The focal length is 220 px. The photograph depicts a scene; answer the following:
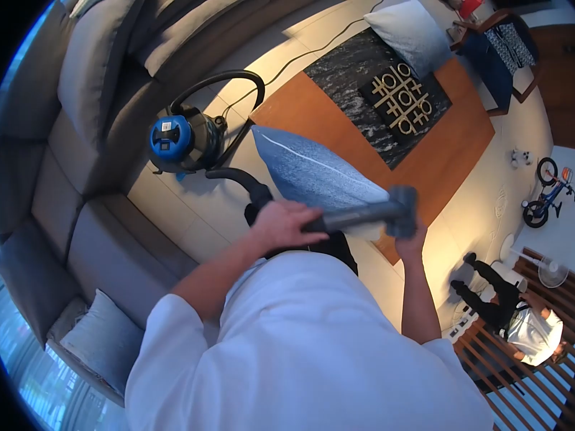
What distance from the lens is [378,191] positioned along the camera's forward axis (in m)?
0.458

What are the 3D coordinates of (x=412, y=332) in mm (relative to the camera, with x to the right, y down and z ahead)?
(248, 237, 346)

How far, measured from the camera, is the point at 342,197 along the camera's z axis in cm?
51.4

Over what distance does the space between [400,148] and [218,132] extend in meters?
0.931

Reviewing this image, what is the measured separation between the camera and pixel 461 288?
1656 millimetres

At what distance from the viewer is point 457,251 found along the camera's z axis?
1.637m

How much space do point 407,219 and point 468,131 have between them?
1025 millimetres

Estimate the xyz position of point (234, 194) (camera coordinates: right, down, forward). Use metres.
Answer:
(-0.311, -0.123, 1.275)

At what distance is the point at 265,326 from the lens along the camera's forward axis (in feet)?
0.767

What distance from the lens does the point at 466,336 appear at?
176.7 cm

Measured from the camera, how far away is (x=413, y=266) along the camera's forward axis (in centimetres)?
41.1

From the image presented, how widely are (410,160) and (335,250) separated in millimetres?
635

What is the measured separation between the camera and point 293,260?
1.269 ft

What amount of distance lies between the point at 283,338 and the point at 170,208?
132.4 centimetres

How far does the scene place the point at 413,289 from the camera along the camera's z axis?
0.392m

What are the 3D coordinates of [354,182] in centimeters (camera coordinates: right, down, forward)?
(15.3, -7.7, 48.7)
